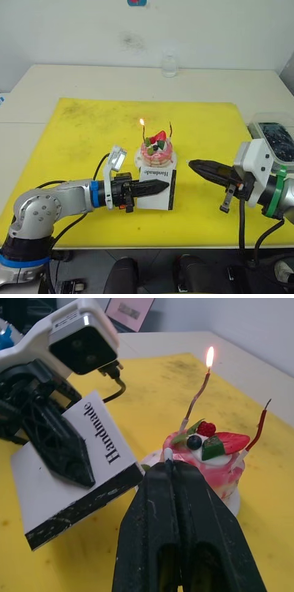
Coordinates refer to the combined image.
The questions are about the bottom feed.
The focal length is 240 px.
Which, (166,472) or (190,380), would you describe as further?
(190,380)

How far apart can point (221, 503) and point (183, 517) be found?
0.042 ft

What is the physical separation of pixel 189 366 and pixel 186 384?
3.90 inches

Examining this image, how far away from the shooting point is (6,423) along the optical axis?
165 mm

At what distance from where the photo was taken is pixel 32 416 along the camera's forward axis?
0.515ft

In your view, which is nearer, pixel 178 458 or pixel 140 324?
pixel 178 458

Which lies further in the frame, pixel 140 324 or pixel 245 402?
pixel 140 324

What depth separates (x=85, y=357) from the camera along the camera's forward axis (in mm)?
186

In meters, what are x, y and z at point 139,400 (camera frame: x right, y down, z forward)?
(-0.013, -0.078, 0.418)

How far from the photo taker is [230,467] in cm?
20.2

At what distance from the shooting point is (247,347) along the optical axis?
787 millimetres

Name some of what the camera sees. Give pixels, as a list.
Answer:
- match [168, 455]

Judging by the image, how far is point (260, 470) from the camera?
33.4 centimetres

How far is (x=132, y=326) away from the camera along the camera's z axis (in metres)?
1.10

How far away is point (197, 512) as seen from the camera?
0.07 m

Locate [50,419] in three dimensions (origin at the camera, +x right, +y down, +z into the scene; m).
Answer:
(-0.061, -0.016, 0.151)

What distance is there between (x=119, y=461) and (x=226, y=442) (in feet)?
0.39

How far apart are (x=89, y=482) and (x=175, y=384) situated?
392 millimetres
